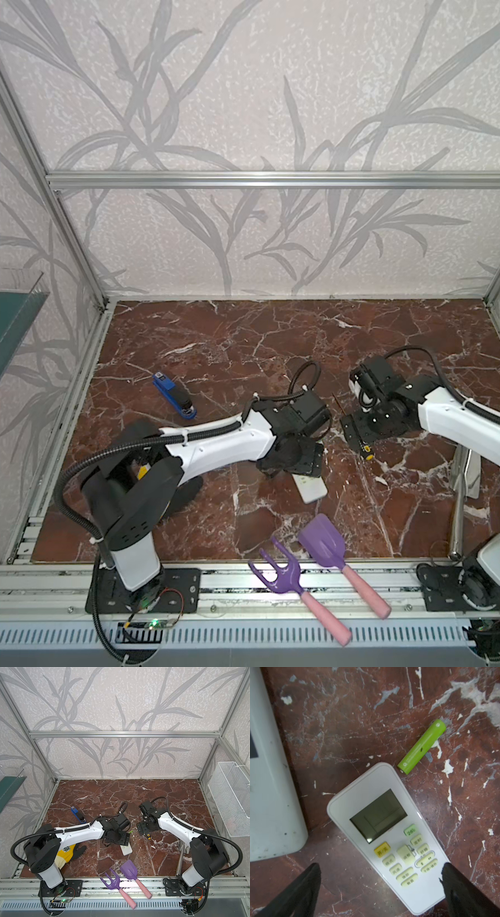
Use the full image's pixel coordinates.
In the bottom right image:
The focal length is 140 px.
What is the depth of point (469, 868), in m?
0.150
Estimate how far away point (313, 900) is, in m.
0.086
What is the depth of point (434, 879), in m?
0.124
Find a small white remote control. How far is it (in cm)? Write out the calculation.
Location: (389, 840)
Opposite edges: (369, 863), (424, 820)
Span in the image = sqrt((424 - 369)**2 + (863 - 820)**2) = 70 px
Real span ~ 5.4 cm
Distance = focal length * real span / span in the image = 140 * 5.4 / 70 = 10.8 cm
